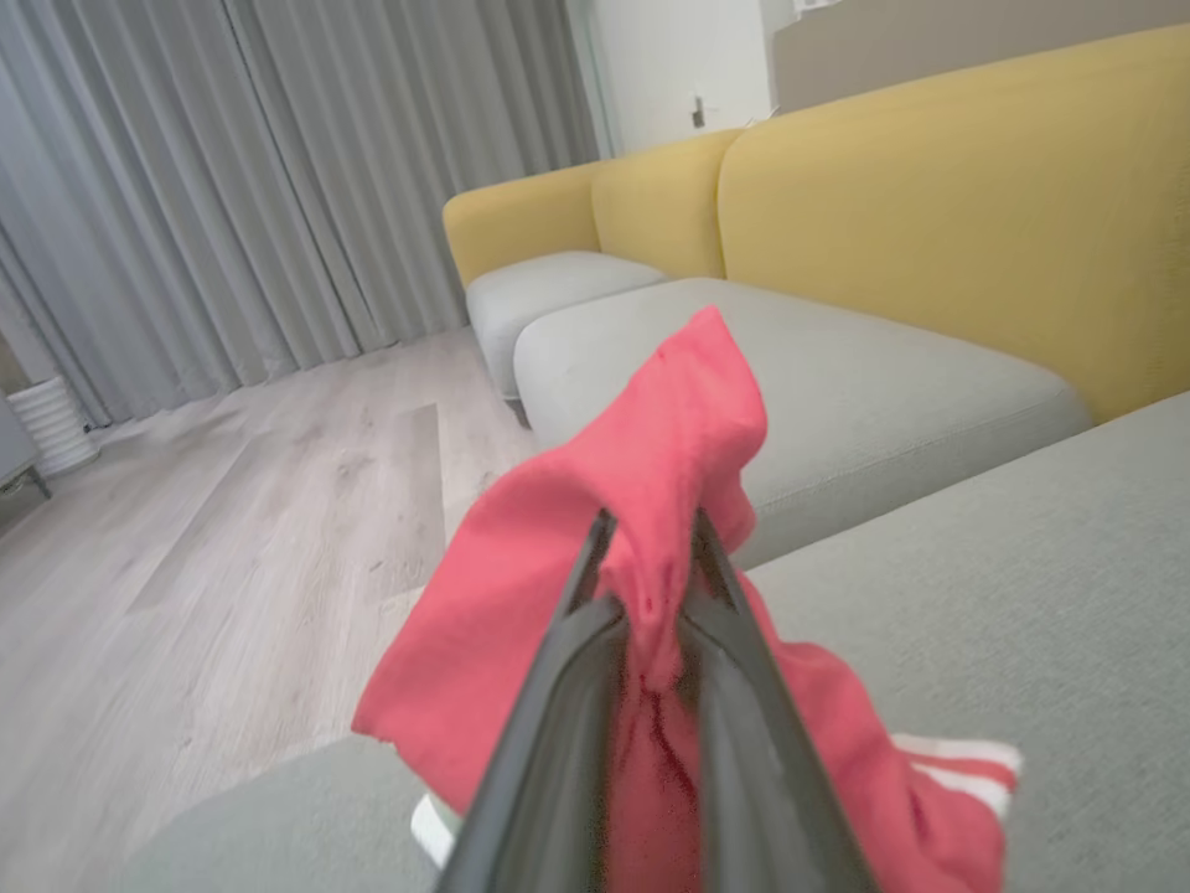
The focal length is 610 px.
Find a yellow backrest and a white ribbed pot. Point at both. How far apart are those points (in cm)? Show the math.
Yellow backrest: pixel (1070, 202), depth ≈ 68.4 cm
White ribbed pot: pixel (45, 404), depth ≈ 229.0 cm
Difference in the image plane ≈ 287.9 cm
Depth difference = 229.0 − 68.4 = 160.6 cm
Total distance = √(difference in the image plane² + depth difference²) = √(287.9² + 160.6²) = 329.7 cm
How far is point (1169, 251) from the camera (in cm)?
61.4
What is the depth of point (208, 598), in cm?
130.1
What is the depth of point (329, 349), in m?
3.267
